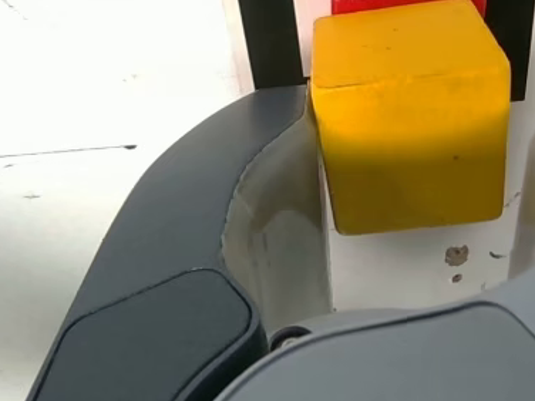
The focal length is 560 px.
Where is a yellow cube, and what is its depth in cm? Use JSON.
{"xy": [409, 81], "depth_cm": 10.9}
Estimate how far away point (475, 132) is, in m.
0.11
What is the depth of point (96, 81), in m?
0.20
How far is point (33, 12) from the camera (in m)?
0.18
